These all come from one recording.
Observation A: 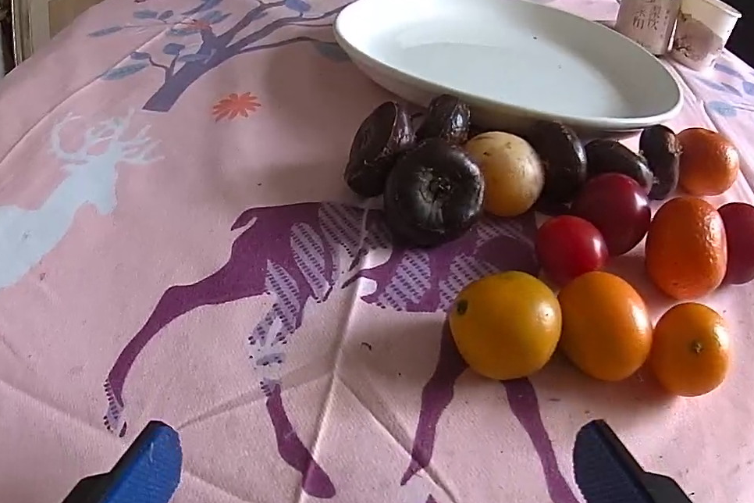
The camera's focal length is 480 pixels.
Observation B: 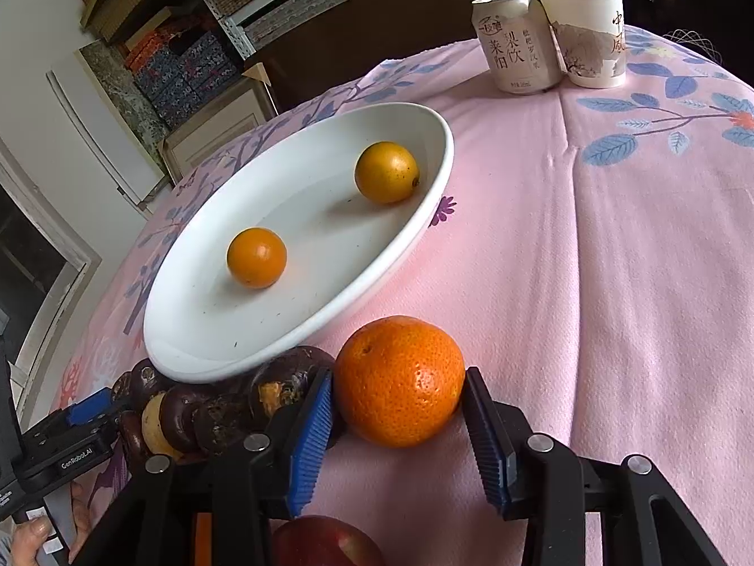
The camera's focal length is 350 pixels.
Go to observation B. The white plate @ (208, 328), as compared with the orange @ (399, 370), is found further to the left in the image.
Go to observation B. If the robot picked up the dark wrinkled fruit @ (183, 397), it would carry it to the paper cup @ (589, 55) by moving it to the right in the frame.
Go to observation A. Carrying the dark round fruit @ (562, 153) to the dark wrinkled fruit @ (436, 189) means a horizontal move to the left in the frame.
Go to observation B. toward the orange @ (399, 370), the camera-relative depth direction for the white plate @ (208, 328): closer
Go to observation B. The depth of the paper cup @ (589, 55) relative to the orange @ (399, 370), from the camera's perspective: farther.
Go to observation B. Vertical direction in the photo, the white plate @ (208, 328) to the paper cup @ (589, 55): up.
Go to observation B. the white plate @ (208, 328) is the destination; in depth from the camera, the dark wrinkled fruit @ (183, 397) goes farther
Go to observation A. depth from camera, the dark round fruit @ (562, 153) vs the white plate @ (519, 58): closer
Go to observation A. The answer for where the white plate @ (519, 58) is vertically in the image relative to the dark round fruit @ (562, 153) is up.
